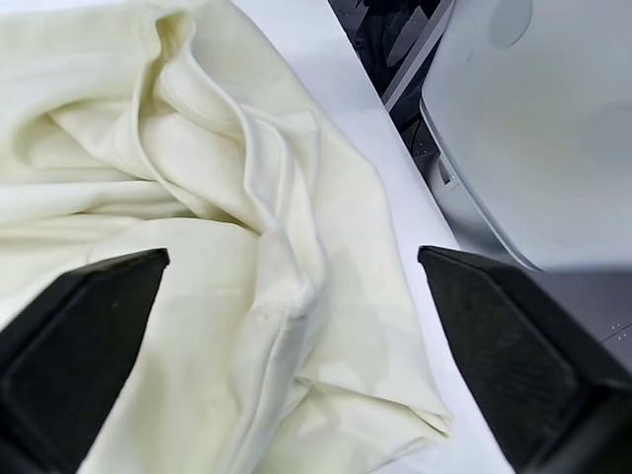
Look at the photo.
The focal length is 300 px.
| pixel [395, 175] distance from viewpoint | 22.0 centimetres |
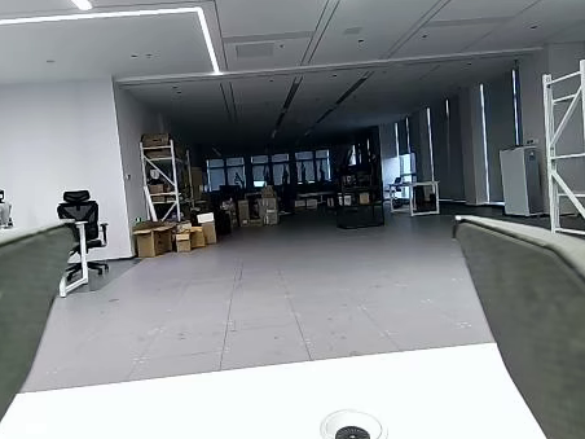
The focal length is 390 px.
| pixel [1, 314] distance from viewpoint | 6.3 centimetres |
